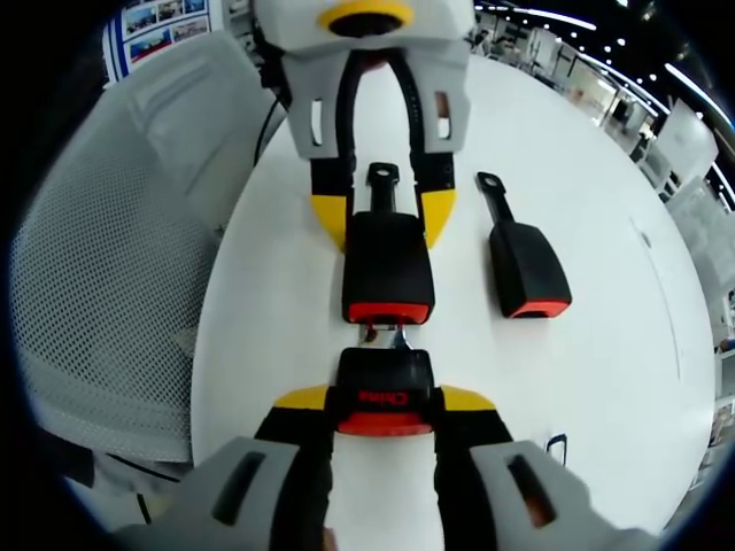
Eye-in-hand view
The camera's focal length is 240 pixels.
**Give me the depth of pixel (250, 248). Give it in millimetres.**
170 millimetres or so.

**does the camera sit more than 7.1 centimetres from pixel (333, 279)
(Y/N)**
Y

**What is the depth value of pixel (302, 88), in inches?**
Somewhere near 3.5 inches.

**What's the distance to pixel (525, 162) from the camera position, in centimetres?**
It's 25.3 centimetres away.

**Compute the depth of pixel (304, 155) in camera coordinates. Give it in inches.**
Roughly 4.6 inches.

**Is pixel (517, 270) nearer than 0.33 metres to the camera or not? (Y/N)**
Y

